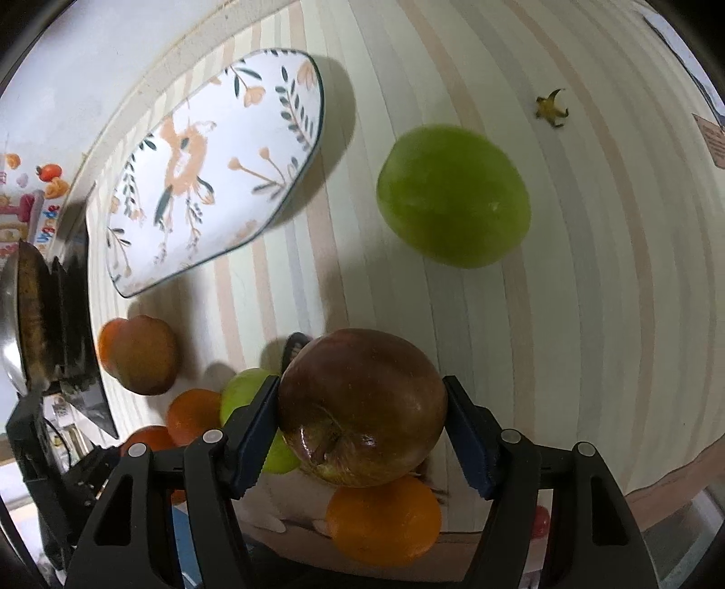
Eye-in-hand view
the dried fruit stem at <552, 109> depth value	3.7 in
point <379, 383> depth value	3.2 in
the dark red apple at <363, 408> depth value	3.1 in
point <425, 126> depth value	4.9 in
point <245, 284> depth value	6.6 in
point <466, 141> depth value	3.1 in
